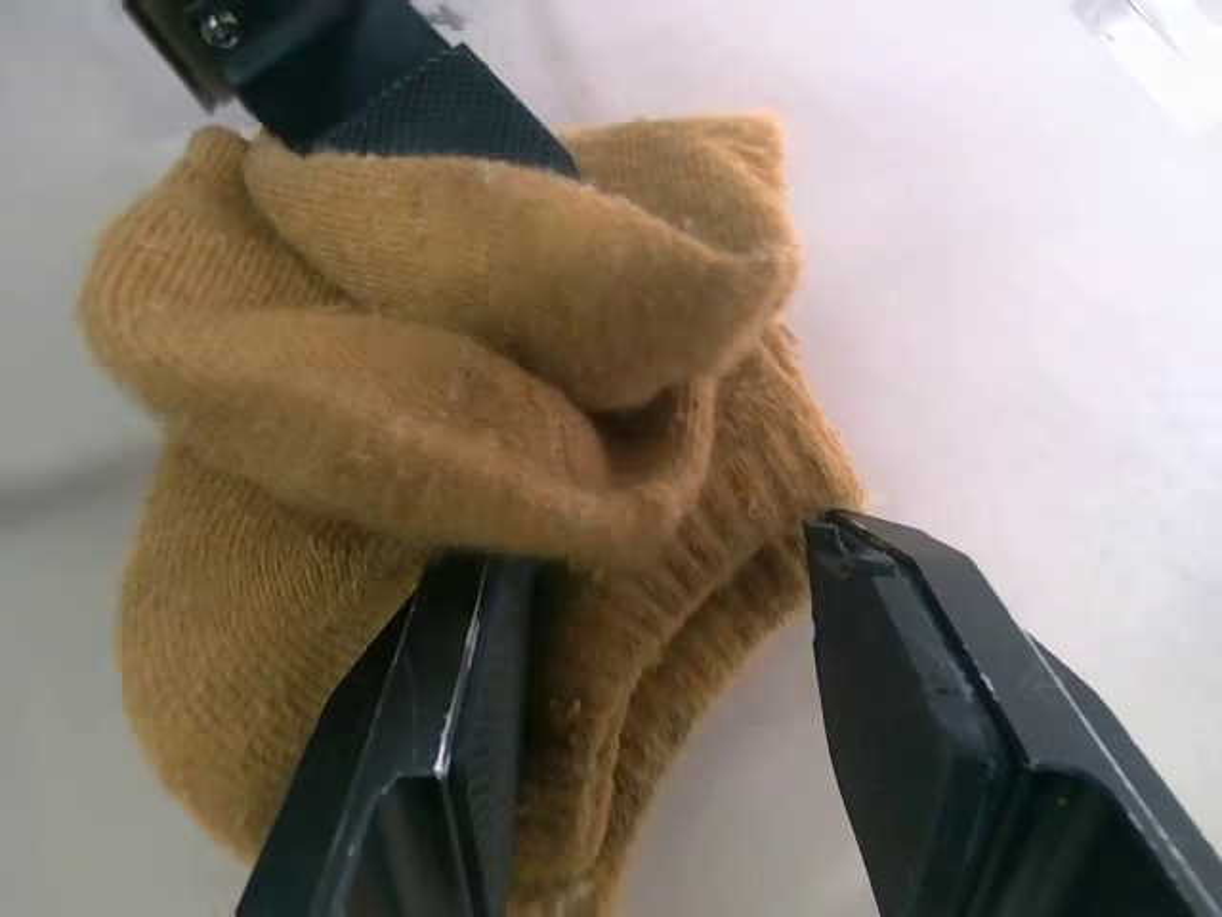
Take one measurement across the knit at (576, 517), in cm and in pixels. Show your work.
Physical size ≈ 7.9 cm
Edge pixels: (140, 526), (814, 513)
Apparent size = √((814 − 140)² + (526 − 513)²) = 674 px
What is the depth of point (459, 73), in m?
0.101
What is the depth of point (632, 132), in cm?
9.6
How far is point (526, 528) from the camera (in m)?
0.072
